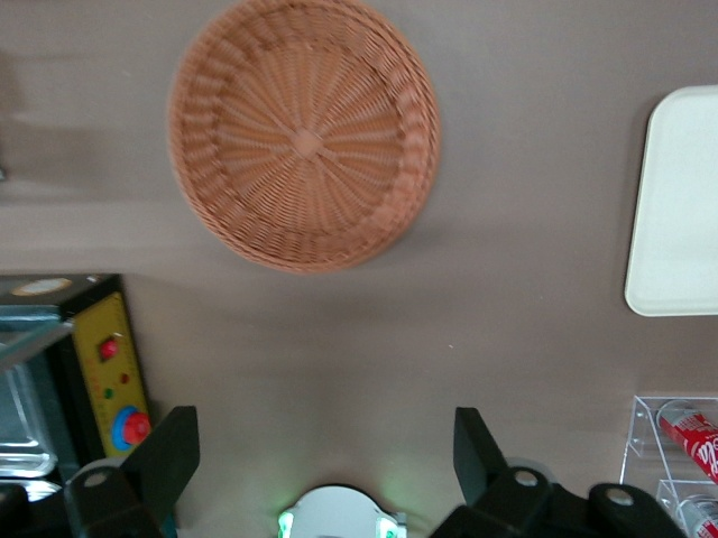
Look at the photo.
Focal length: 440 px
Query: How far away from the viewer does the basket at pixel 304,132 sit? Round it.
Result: 50 cm
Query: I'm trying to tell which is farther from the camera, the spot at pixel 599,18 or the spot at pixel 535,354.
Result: the spot at pixel 535,354
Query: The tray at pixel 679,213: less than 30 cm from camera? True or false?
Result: false
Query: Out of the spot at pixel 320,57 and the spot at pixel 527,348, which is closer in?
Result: the spot at pixel 320,57
